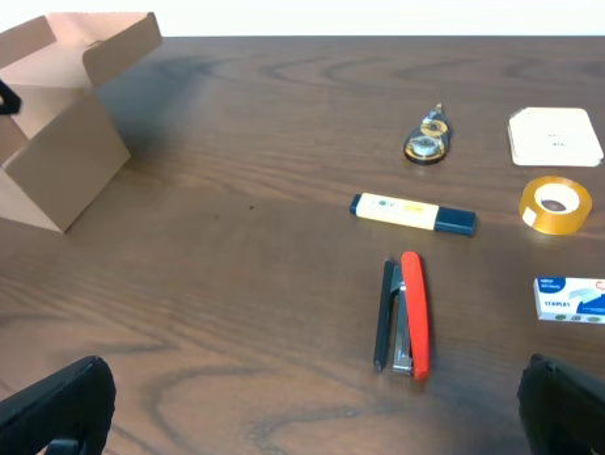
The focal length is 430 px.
| the red stapler offset left or right of the gripper | 0.074 m right |
| the marker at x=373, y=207 left/right of gripper | Right |
| the yellow tape roll offset left or right of the gripper | 0.216 m right |
| end effector tip to the unclosed cardboard box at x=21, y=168 distance | 0.437 m |
| the red stapler approach depth from the jaw tips | 0.228 m |
